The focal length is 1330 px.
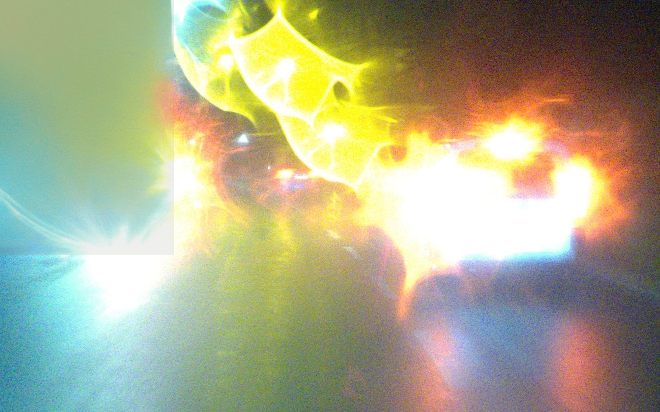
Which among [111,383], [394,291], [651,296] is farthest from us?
[394,291]

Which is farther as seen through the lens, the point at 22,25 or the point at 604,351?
the point at 22,25

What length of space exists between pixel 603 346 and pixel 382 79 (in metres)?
59.1

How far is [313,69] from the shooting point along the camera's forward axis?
6427cm

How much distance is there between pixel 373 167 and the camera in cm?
1442

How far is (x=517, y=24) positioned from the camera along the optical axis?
145 feet

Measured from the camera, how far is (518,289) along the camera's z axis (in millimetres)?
14338

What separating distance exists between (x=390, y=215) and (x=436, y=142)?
36.7 inches

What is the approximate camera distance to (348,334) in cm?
1202

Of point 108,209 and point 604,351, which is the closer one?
point 604,351

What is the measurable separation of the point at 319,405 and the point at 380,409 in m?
0.42

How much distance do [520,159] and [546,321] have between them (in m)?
1.77

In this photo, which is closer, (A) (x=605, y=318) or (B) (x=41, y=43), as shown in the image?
(A) (x=605, y=318)

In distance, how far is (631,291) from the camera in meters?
14.3

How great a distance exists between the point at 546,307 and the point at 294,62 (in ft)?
166

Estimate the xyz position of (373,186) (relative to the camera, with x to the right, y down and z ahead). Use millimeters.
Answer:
(475, -213, 14411)

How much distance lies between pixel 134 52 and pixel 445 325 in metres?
41.4

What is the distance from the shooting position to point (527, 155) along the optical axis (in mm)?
14480

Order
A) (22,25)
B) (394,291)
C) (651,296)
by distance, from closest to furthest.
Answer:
1. (651,296)
2. (394,291)
3. (22,25)

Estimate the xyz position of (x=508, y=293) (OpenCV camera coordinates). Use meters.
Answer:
(1.93, 0.94, 14.33)

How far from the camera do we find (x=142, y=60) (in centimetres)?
5381

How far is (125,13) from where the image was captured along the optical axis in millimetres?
53841

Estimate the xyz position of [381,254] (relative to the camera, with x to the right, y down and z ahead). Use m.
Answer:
(0.56, 0.53, 14.47)
